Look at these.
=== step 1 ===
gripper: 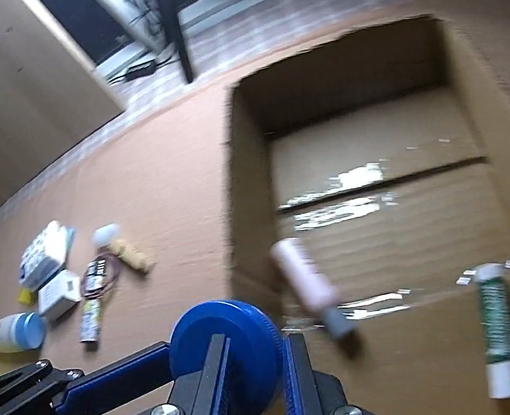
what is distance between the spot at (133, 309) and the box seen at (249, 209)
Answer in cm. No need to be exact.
15 cm

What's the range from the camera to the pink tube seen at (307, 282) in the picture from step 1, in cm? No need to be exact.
21 cm

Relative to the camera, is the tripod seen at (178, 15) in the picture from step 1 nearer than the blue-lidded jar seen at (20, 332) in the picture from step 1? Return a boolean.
false

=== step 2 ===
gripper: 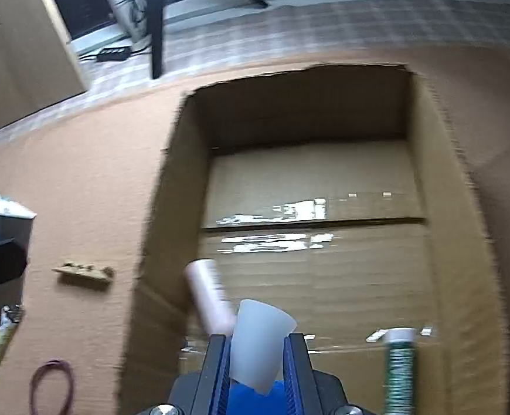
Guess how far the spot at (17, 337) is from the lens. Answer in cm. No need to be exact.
25 cm

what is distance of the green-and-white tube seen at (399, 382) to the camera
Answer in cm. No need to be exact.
15 cm

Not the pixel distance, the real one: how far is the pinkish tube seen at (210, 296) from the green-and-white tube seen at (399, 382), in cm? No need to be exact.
12 cm

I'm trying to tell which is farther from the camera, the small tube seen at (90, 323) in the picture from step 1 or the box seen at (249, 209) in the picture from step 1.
the small tube

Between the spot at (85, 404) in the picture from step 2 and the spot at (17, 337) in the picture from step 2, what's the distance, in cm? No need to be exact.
10 cm

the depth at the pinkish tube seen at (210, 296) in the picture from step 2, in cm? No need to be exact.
20 cm

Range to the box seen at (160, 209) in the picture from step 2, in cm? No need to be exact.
21 cm

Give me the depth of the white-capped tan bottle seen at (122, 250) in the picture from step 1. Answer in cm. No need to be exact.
32 cm

